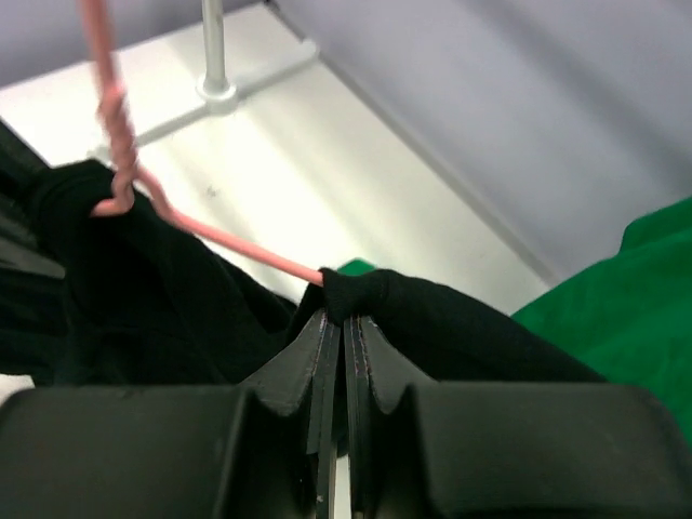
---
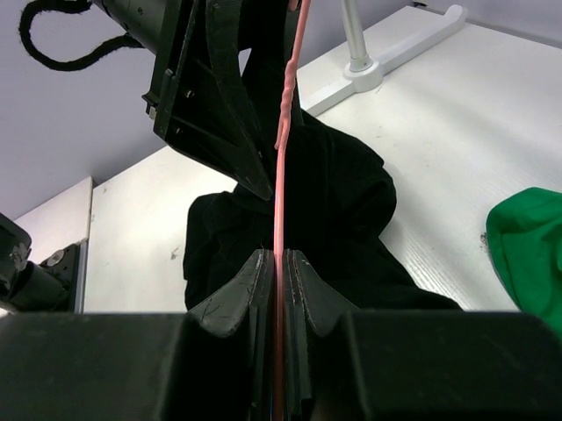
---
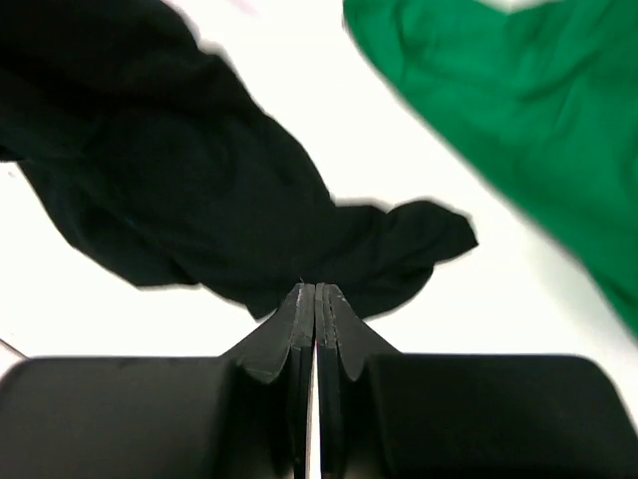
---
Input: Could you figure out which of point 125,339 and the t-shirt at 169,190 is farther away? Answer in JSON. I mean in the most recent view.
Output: {"value": "point 125,339"}
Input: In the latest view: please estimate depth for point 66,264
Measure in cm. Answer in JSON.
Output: {"value_cm": 37.8}
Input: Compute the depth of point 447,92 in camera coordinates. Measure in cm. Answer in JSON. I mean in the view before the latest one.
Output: {"value_cm": 45.7}
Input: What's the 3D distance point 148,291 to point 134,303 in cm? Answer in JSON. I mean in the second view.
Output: {"value_cm": 2.2}
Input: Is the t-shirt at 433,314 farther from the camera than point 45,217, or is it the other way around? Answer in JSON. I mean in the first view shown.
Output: {"value": "t-shirt at 433,314"}
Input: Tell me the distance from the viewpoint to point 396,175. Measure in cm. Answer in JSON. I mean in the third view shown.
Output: {"value_cm": 37.3}
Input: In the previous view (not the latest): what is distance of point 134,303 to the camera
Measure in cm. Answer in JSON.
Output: {"value_cm": 42.3}
